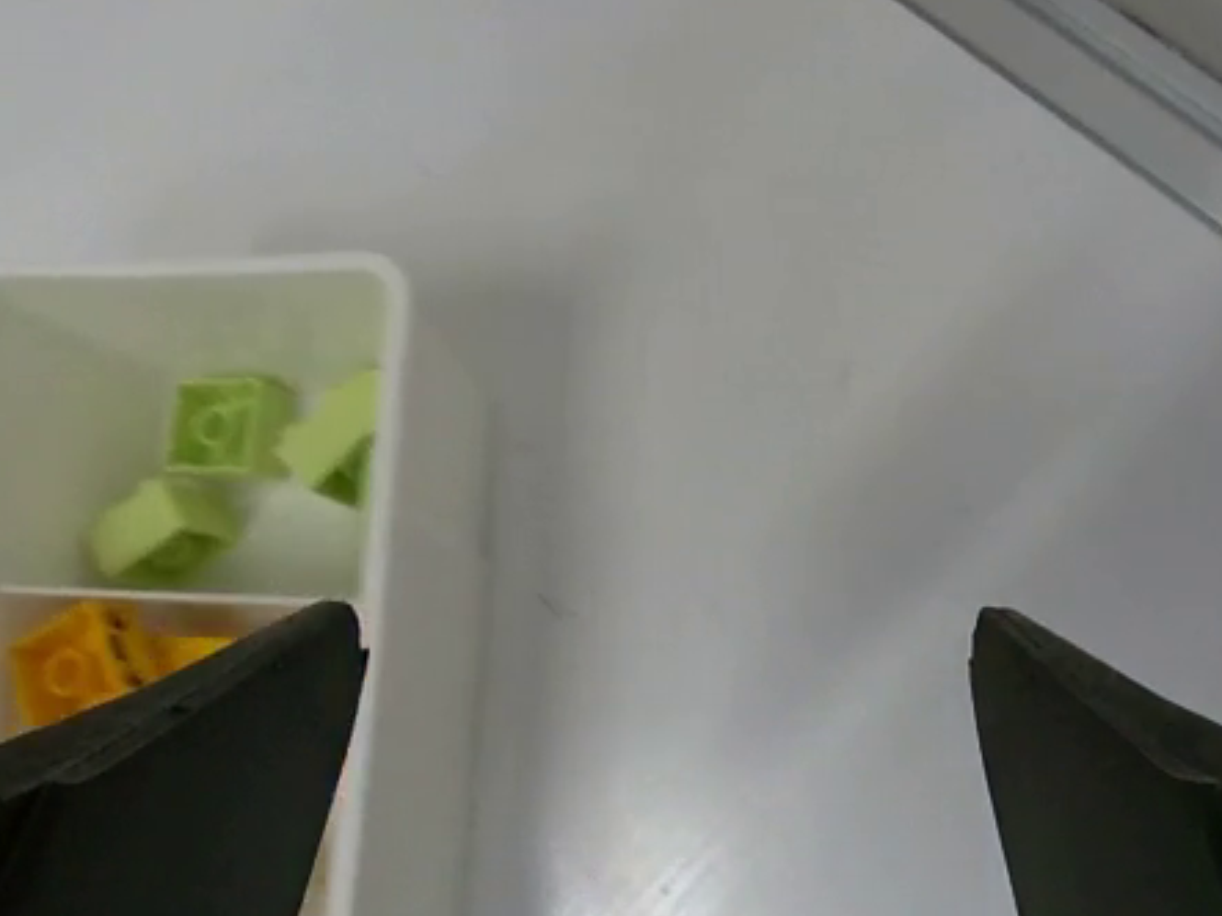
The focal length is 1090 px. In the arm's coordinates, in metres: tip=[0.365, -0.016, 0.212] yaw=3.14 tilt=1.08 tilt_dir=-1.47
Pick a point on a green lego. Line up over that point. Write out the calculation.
Green lego: pixel (227, 420)
Going straight down, the gripper lands at: (814, 683)
Offset right in the image ~ -0.187 m
Offset up in the image ~ 0.086 m
Image right, in the arm's axes = (cos(yaw), sin(yaw)) = (cos(3.14), sin(3.14)) = (-1.000, 0.002)
Image up, in the arm's axes = (-sin(yaw), cos(yaw)) = (-0.002, -1.000)
Move = offset right * image right + offset up * image up = -0.187 * (-1.000, 0.002) + 0.086 * (-0.002, -1.000) = (0.187, -0.086) m
Target = tip + move = (0.365, -0.016) + (0.187, -0.086) = (0.552, -0.102) m
Distance to move = sqrt(0.187**2 + (-0.086)**2) = 0.206 m
Lined up already (within 0.02 m)? 0.206 >= 0.02, so no
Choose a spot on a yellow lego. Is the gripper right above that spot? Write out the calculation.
Yellow lego: pixel (92, 655)
Going straight down, the gripper lands at: (814, 683)
Offset right in the image ~ -0.205 m
Offset up in the image ~ 0.008 m
Image right, in the arm's axes = (cos(yaw), sin(yaw)) = (cos(3.14), sin(3.14)) = (-1.000, 0.002)
Image up, in the arm's axes = (-sin(yaw), cos(yaw)) = (-0.002, -1.000)
Move = offset right * image right + offset up * image up = -0.205 * (-1.000, 0.002) + 0.008 * (-0.002, -1.000) = (0.205, -0.008) m
Target = tip + move = (0.365, -0.016) + (0.205, -0.008) = (0.570, -0.024) m
Distance to move = sqrt(0.205**2 + (-0.008)**2) = 0.205 m
Lined up (within 0.02 m)? 0.205 >= 0.02, so no
